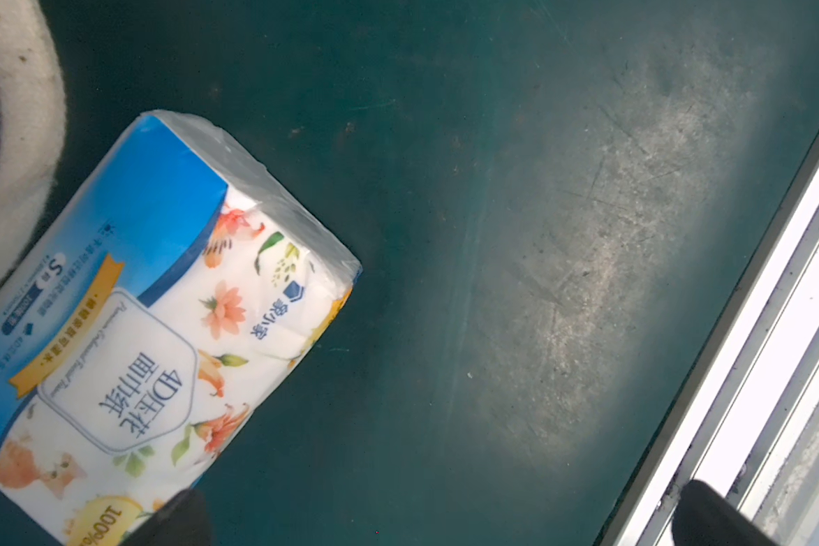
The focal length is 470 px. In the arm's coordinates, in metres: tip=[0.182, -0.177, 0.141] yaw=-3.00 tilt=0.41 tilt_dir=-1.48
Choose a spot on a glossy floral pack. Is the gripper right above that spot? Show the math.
Glossy floral pack: at (164, 306)
Where the gripper would land: (434, 309)
Gap right in the picture ≈ -0.084 m
Gap up in the picture ≈ 0.021 m
Picture right, in the arm's axes = (cos(yaw), sin(yaw)) = (cos(-3.00), sin(-3.00)) = (-0.990, -0.141)
Picture up, in the arm's axes = (-sin(yaw), cos(yaw)) = (0.141, -0.990)
Move = gap right · picture right + gap up · picture up = -0.084 · (-0.990, -0.141) + 0.021 · (0.141, -0.990) = (0.086, -0.009) m
New position = tip + move = (0.182, -0.177) + (0.086, -0.009) = (0.268, -0.186) m
Distance to move = √(0.086² + (-0.009)²) = 0.086 m
Lined up (within 0.02 m)? 0.086 ≥ 0.02, so no
